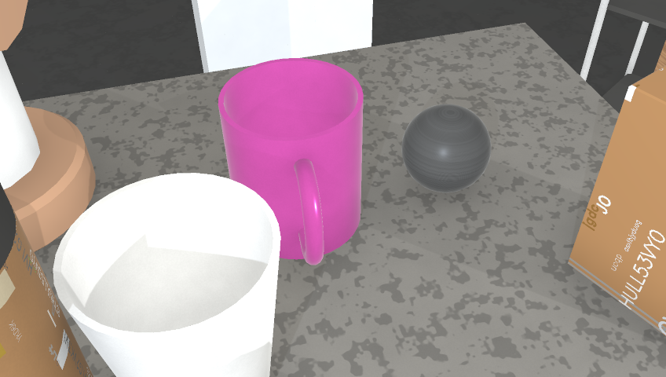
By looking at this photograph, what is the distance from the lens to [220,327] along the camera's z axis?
0.769 feet

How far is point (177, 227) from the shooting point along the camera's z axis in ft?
0.997

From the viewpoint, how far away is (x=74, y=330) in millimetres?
358

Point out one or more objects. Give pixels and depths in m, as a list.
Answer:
- mug [279,162]: 0.343 m

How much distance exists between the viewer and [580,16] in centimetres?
195.7

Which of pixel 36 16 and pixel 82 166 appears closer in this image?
pixel 82 166

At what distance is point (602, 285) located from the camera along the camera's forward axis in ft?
1.220

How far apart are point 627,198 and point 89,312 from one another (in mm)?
262

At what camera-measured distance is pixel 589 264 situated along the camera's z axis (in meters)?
0.373

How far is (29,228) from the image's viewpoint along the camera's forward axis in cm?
38.6

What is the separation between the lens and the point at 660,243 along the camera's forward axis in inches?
12.86

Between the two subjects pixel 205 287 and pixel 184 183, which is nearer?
pixel 184 183

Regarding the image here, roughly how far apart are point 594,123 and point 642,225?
0.178 metres

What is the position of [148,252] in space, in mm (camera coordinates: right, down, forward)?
(-86, 30, 304)

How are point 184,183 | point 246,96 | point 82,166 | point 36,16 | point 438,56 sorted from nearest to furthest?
point 184,183
point 246,96
point 82,166
point 438,56
point 36,16

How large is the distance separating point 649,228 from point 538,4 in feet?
6.081

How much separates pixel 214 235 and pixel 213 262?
1.8 cm

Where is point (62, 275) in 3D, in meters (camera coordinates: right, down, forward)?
(-0.103, 0.033, 0.249)
